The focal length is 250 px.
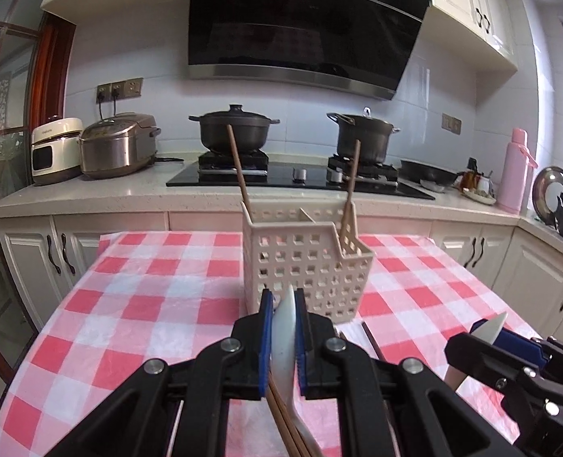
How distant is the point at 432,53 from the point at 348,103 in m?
0.680

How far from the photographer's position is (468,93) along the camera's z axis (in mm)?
1062

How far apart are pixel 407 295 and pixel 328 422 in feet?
0.895

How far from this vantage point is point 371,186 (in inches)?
28.74

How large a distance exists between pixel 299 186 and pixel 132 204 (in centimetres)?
41.0

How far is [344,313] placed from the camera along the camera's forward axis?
0.997 ft

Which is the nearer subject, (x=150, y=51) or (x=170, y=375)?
(x=170, y=375)

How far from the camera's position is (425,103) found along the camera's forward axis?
107.9cm

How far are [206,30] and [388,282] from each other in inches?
39.01

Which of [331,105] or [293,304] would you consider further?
[331,105]

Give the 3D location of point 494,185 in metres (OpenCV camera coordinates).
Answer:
(1.112, -0.238, 0.942)

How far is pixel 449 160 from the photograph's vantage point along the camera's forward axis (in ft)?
4.026

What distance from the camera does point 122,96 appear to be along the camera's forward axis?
2.816 ft

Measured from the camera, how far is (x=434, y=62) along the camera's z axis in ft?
3.211

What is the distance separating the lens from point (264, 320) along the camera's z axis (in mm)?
96

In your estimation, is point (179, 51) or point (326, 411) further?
point (179, 51)

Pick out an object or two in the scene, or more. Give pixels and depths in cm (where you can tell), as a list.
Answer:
- white perforated utensil basket [305, 265]: 25.6 cm
- rice cooker [117, 144]: 63.1 cm
- white ceramic spoon [284, 346]: 9.8 cm
- table [131, 302]: 31.1 cm
- pink flask [517, 168]

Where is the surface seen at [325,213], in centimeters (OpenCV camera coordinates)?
(5.8, -2.0, 32.6)
